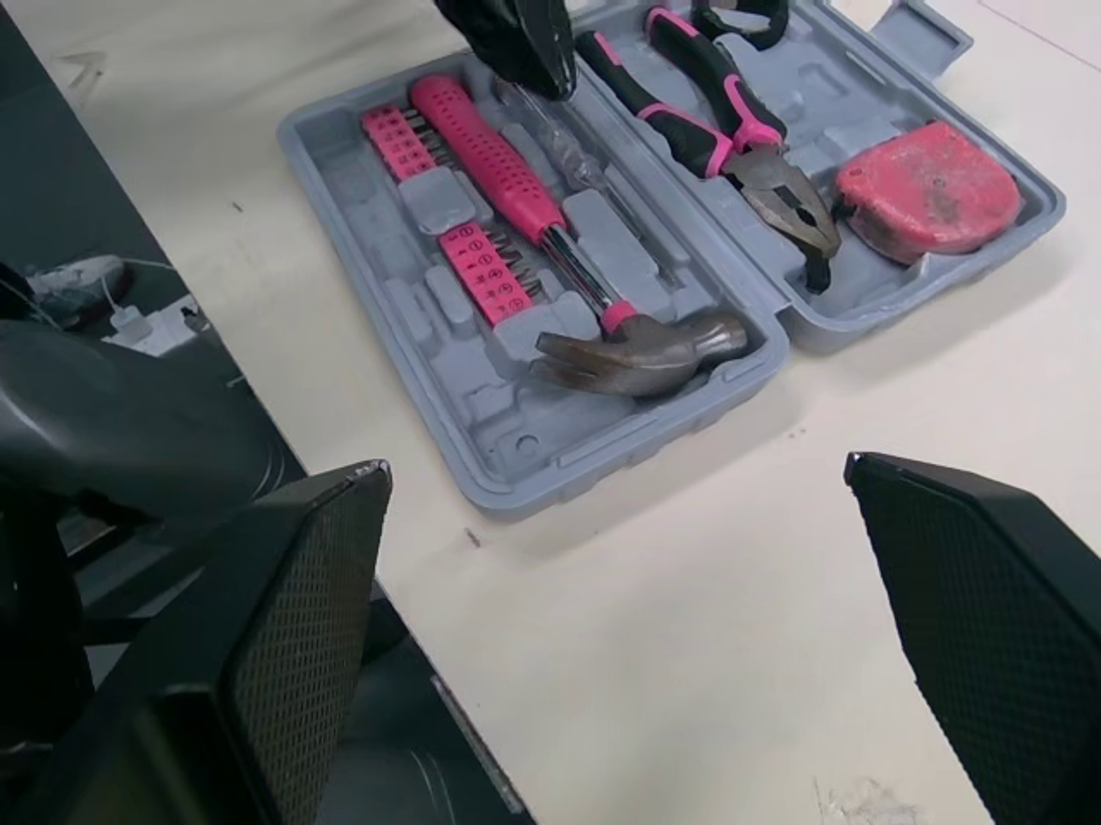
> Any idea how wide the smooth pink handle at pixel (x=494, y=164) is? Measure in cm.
I'd say 2.0 cm.
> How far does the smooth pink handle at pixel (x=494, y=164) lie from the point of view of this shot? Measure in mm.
Approximately 267 mm.
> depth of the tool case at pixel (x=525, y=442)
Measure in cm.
22.7 cm from the camera.
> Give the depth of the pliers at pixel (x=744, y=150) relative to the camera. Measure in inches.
About 11.0 in.
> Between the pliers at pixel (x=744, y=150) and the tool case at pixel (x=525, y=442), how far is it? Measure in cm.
Around 15.7 cm.
